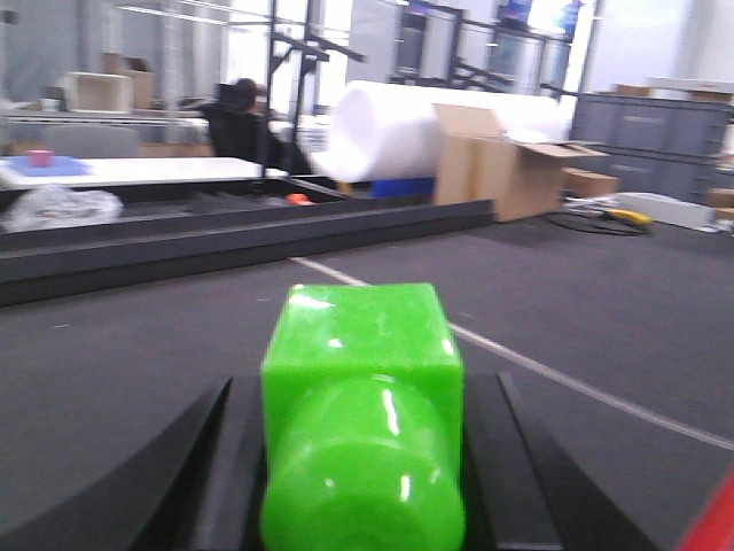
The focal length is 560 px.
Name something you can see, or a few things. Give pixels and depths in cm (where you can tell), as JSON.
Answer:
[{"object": "glossy green block", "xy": [360, 344], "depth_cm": 11.0}, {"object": "raised black rail", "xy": [231, 235], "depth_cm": 118.6}, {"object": "open cardboard box", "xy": [505, 165], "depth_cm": 175.0}, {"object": "white roll", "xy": [391, 133]}, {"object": "dark grey conveyor", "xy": [138, 344], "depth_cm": 80.4}]

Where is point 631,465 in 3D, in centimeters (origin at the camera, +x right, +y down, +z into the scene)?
(32.1, 24.9, 66.3)

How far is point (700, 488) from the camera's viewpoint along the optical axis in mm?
635

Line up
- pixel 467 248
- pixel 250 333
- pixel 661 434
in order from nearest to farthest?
pixel 661 434, pixel 250 333, pixel 467 248

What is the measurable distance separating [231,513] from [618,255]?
1.554 m

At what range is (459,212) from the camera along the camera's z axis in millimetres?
1663

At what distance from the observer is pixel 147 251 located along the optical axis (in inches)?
42.00

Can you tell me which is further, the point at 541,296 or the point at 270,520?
the point at 541,296

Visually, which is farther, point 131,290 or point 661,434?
point 131,290

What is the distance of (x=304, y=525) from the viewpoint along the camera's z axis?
88 millimetres

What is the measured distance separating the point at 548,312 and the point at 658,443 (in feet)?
1.239

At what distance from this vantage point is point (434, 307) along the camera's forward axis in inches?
4.89

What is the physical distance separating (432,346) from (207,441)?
0.046 meters

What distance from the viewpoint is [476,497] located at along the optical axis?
92mm

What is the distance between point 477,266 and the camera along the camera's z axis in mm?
1300

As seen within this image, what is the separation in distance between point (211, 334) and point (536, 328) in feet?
1.807

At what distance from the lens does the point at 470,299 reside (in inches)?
43.89

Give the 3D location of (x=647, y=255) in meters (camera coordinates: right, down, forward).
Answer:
(0.771, 0.014, 1.500)
